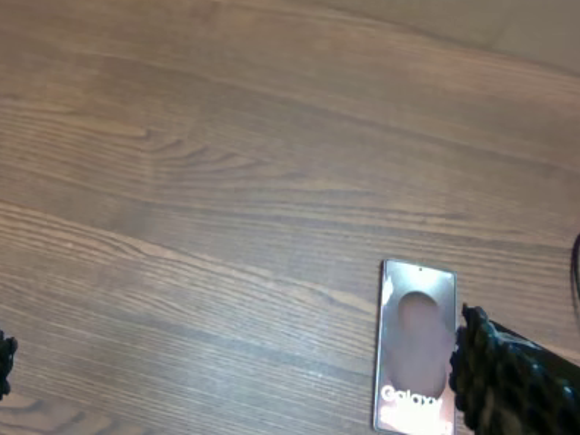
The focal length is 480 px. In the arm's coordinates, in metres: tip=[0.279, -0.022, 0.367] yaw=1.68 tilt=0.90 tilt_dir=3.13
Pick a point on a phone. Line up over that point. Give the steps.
Phone: pixel (415, 397)
Spot straight below the gripper: (169, 379)
Error right in the image ≈ 0.236 m
Error up in the image ≈ -0.015 m
Image right, in the arm's axes = (cos(yaw), sin(yaw)) = (cos(1.68), sin(1.68)) = (-0.109, 0.994)
Image up, in the arm's axes = (-sin(yaw), cos(yaw)) = (-0.994, -0.109)
Move = error right · image right + error up · image up = 0.236 · (-0.109, 0.994) + (-0.015) · (-0.994, -0.109) = (-0.011, 0.236) m
New position = tip + move = (0.279, -0.022) + (-0.011, 0.236) = (0.268, 0.214) m
Length of the move = √((-0.011)² + 0.236²) = 0.236 m
Already lined up (within 0.02 m)? 0.236 ≥ 0.02, so no
